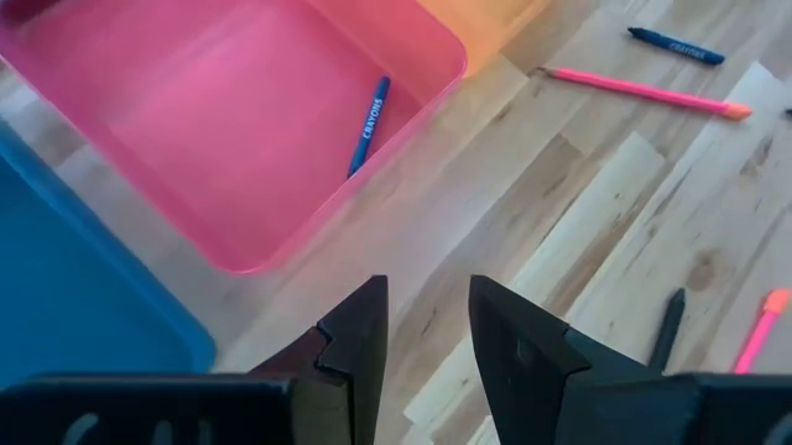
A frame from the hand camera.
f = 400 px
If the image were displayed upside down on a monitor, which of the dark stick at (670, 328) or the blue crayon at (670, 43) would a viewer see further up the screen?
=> the dark stick
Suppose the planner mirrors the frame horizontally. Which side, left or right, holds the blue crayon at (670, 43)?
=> left
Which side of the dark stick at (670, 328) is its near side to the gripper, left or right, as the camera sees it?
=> left
